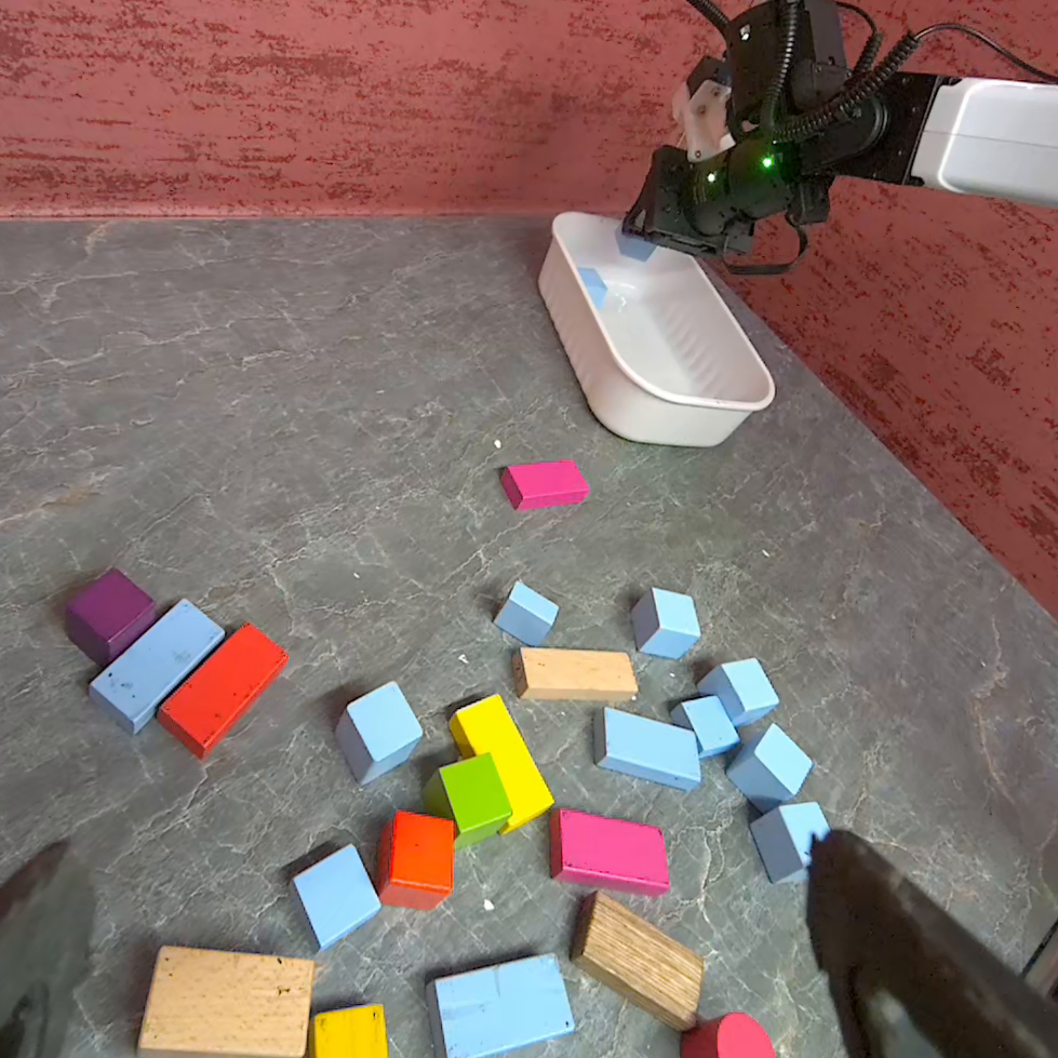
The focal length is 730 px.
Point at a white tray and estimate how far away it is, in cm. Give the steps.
Position in the image: (707, 367)
Edges: (568, 213), (715, 445)
Size in the image = √((715 - 568)² + (445 - 213)²) = 275 px
Actual size ≈ 25.8 cm
Depth = focal length · actual size / size in the image = 730 · 25.8 / 275 = 68.5 cm
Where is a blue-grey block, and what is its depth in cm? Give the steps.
Position in the image: (642, 746)
Edges: (595, 734), (700, 764)
Size in the image = √((700 - 595)² + (764 - 734)²) = 109 px
Actual size ≈ 6.6 cm
Depth = focal length · actual size / size in the image = 730 · 6.6 / 109 = 44.2 cm
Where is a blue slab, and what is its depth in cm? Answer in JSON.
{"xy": [173, 646], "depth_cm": 36.6}
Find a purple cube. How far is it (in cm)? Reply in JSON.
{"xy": [116, 611], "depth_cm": 35.4}
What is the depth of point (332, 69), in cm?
60.9
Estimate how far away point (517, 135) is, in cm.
76.4
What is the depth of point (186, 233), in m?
0.602
